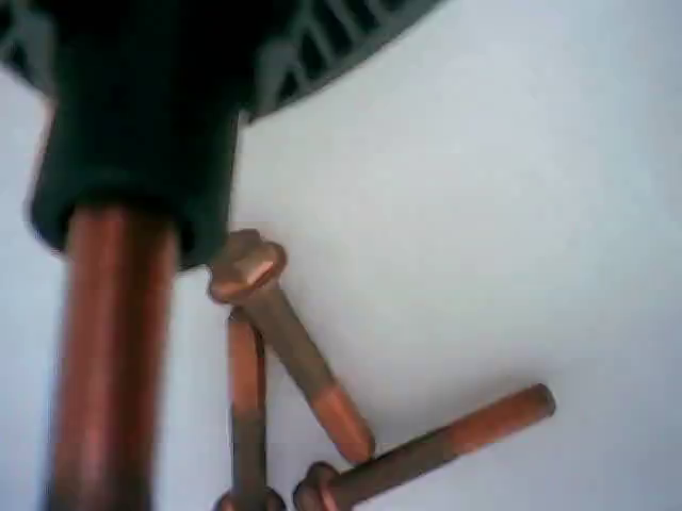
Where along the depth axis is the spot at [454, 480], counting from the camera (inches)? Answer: Looks like 8.0 in.
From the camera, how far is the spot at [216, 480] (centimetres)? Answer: Close to 19.6 cm.
